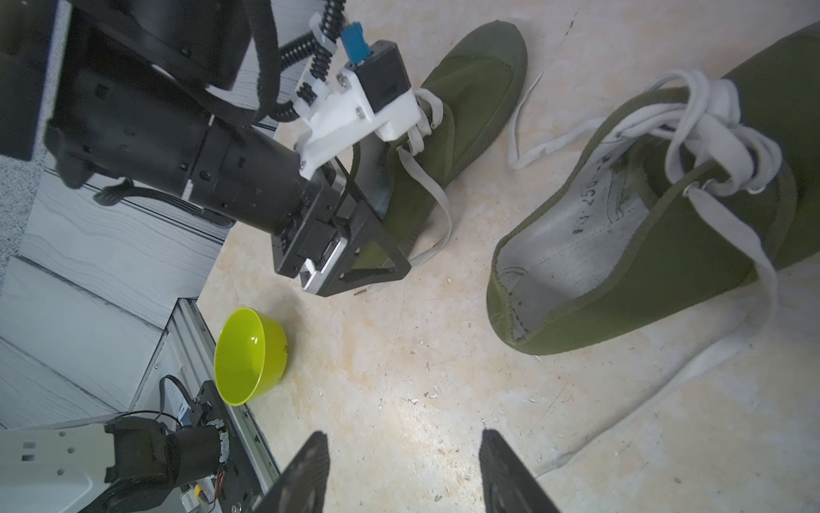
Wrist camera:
(1) Which way must you shift to be aligned with the lime bowl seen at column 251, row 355: left or right?
(1) left (2) right
Solution: (1)
(2) would 0.6 metres of forward travel leave the gripper short of the lime bowl
(1) Yes (2) No
Solution: (2)
